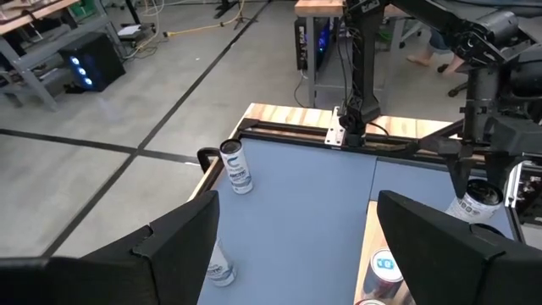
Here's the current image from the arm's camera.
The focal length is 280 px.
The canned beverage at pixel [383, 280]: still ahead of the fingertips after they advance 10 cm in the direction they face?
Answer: yes
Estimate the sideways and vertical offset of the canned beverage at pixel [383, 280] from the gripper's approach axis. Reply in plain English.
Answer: Aligning the claw with the canned beverage at pixel [383, 280] in the gripper's frame takes 14.6 cm to the right and 24.7 cm down.
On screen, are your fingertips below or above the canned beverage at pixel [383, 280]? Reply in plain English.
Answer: The fingertips appear above the canned beverage at pixel [383, 280] in the image.
